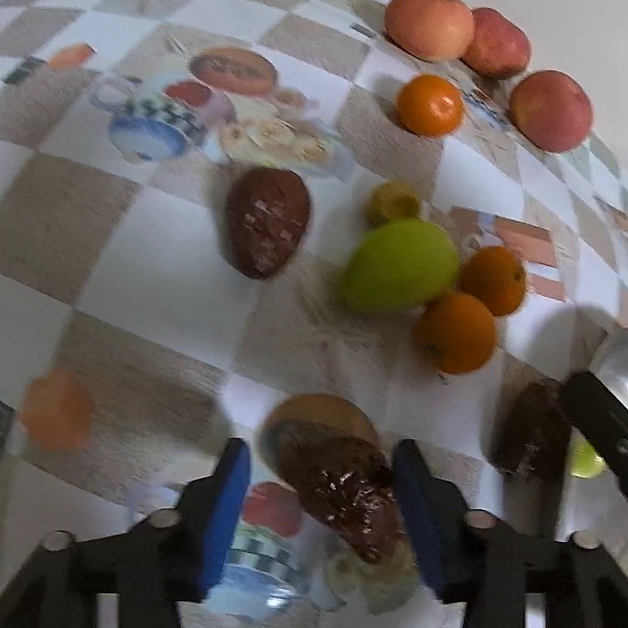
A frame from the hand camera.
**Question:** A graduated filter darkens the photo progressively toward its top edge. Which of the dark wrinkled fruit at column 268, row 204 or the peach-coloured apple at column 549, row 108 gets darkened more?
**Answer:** the peach-coloured apple

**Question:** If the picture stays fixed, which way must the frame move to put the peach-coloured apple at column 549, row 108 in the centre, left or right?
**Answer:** right

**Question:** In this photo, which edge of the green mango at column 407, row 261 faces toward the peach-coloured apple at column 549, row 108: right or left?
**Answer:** right

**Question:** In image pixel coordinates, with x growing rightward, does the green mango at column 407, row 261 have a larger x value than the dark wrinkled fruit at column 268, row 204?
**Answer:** yes

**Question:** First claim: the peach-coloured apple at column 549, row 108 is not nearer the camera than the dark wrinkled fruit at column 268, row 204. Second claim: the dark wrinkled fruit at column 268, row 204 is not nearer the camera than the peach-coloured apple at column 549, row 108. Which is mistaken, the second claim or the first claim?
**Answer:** the second claim

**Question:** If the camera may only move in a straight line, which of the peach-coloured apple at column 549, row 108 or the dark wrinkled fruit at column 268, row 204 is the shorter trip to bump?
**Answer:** the dark wrinkled fruit

